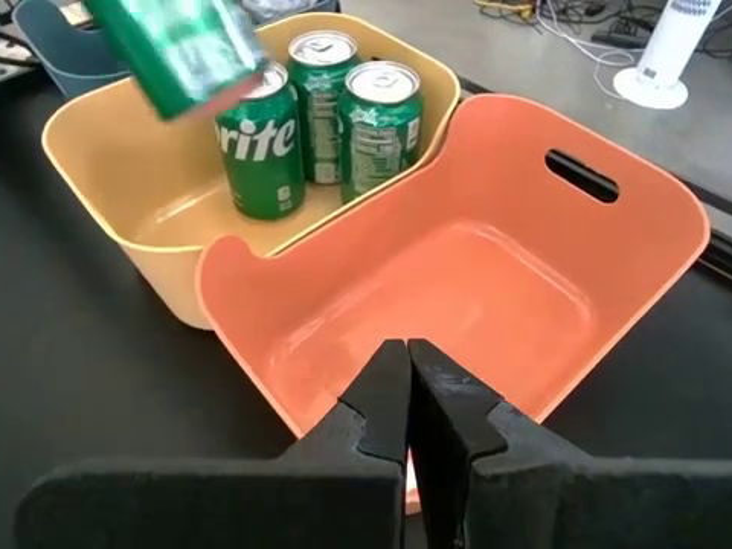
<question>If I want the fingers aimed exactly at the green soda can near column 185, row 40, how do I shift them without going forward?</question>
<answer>That's 96 mm left and 79 mm up.</answer>
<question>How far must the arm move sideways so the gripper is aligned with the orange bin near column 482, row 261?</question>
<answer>I'd say 92 mm right.</answer>
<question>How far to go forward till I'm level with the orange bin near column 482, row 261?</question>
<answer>293 mm.</answer>
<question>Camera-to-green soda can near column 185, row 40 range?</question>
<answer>Estimated at 245 mm.</answer>
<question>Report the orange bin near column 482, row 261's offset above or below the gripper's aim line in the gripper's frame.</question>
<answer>Go 77 mm down.</answer>
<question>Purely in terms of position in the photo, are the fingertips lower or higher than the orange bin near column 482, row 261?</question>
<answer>In the photo, the fingertips appear lower than the orange bin near column 482, row 261.</answer>
